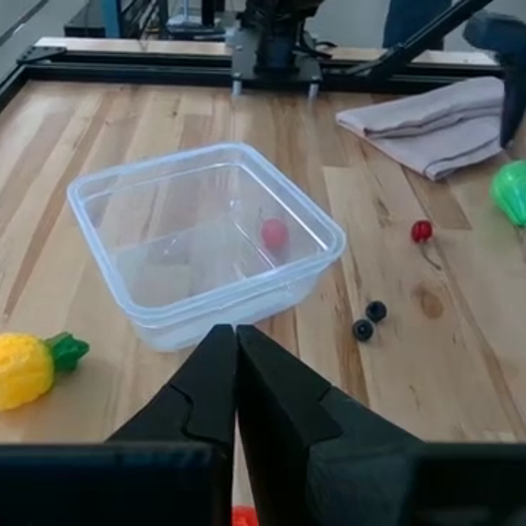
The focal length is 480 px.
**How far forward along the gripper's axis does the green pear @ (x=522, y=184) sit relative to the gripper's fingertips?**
34.3 cm.

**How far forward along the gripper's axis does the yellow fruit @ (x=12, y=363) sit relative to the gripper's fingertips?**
15.6 cm.

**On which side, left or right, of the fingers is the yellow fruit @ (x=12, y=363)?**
Hmm, left.

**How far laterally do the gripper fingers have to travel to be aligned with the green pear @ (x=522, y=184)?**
Roughly 29.0 cm right.

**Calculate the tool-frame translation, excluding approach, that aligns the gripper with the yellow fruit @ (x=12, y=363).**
It's 12.5 cm left and 9.9 cm down in the gripper's frame.

